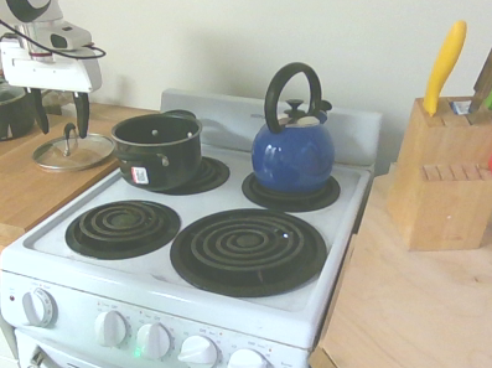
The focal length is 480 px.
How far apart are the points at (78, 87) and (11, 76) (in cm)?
14.9
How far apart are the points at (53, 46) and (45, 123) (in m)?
0.182
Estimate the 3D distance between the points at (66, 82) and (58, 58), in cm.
4.2
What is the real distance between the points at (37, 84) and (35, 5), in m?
0.188
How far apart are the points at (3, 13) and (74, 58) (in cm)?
13.8
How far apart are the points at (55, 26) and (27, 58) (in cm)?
9.6
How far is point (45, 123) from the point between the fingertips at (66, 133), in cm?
4.5
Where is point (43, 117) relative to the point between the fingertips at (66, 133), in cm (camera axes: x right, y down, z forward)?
-4.1, -3.0, -1.2
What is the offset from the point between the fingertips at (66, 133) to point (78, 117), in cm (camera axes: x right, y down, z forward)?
4.1, -2.1, -4.4
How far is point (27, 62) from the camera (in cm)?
89.8
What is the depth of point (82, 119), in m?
0.937
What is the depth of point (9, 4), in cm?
72.4
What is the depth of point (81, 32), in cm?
85.8
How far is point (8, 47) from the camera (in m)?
0.892
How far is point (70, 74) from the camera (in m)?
0.881
